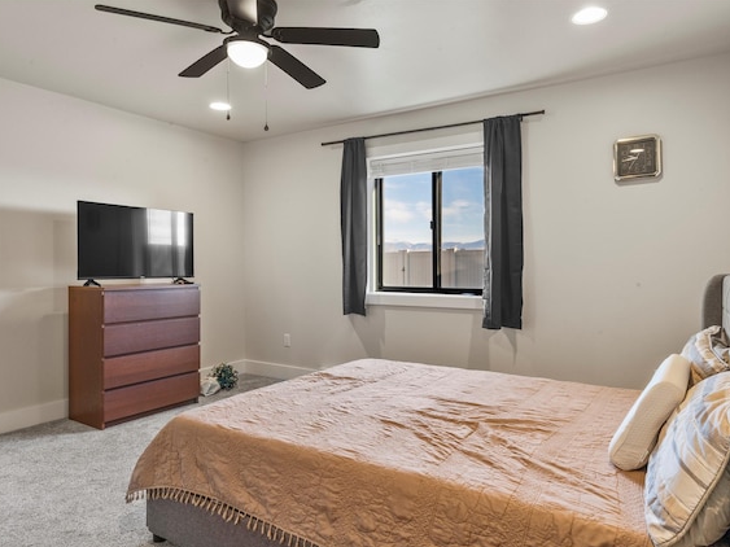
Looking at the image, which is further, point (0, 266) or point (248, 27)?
point (0, 266)

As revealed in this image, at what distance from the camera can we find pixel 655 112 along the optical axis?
323 centimetres

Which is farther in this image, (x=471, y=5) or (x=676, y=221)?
(x=676, y=221)

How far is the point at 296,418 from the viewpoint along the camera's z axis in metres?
2.01

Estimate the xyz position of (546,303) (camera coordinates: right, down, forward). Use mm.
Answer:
(1402, 235, 3646)

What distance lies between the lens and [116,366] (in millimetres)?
3625

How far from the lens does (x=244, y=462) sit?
1.76 meters

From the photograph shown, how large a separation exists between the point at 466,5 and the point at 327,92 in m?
1.53

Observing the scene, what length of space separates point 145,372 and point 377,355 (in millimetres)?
1974

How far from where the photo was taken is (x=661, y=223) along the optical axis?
3219mm

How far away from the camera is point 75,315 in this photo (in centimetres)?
378

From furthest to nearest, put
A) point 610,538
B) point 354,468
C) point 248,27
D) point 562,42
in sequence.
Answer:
point 562,42
point 248,27
point 354,468
point 610,538

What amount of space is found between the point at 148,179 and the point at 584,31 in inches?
147

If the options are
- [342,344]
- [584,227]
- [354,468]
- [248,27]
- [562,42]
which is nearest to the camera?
[354,468]

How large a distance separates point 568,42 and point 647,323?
1952mm

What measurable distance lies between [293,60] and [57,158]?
2.46m

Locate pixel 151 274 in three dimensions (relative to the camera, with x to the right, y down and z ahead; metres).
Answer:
(-1.80, 0.01, 4.05)

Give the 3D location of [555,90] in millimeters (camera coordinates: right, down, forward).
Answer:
(1445, -1389, 3574)

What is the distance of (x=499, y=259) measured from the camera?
3.70 metres

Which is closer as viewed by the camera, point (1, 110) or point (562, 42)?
point (562, 42)

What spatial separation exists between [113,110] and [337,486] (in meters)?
3.97

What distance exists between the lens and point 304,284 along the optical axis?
4948 millimetres

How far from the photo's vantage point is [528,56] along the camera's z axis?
3113 millimetres
